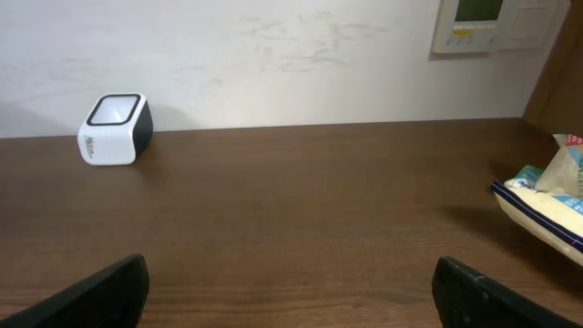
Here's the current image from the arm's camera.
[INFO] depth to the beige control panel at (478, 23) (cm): 54.1
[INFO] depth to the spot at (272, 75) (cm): 57.7
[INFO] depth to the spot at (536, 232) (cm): 28.6
